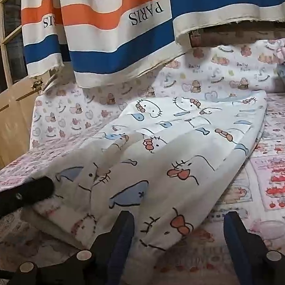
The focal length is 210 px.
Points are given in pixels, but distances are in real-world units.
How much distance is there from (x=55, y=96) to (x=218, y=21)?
22.19 inches

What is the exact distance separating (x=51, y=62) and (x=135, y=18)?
11.08 inches

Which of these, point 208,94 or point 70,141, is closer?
point 70,141

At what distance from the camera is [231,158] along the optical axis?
16.6 centimetres

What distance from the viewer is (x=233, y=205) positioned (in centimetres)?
13.7

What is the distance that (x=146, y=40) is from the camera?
0.498 meters

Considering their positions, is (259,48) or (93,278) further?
(259,48)

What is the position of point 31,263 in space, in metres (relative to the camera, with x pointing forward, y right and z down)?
(0.067, -0.050, 0.048)

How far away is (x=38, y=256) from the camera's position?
13.5 cm

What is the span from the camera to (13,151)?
112.0 cm

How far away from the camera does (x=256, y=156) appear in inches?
7.16

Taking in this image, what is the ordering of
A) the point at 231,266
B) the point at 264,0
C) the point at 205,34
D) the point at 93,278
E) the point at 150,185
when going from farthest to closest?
the point at 205,34, the point at 264,0, the point at 150,185, the point at 231,266, the point at 93,278

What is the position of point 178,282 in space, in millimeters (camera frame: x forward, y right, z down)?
(91, 16, 75)

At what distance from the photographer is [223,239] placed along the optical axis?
0.111m

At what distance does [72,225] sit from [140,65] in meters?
0.474

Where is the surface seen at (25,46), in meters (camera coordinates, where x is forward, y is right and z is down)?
(0.547, -0.395, -0.315)

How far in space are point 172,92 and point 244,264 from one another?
537mm

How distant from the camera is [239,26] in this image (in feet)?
1.745

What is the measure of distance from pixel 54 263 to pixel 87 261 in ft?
0.267

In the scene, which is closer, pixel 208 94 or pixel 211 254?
pixel 211 254

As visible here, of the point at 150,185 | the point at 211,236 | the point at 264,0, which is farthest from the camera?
the point at 264,0

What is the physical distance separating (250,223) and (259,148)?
0.106 meters

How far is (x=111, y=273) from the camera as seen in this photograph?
0.227 feet
